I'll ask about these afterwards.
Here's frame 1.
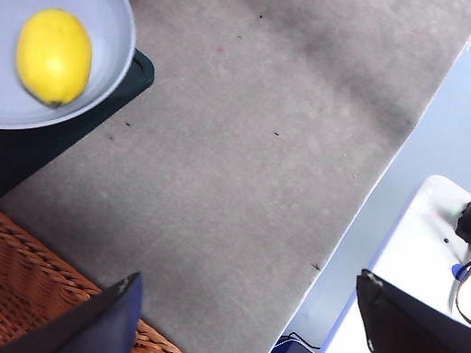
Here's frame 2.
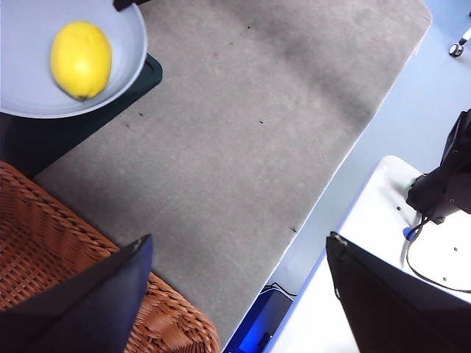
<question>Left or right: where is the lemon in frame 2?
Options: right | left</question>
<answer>left</answer>
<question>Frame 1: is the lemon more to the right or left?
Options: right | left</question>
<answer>left</answer>
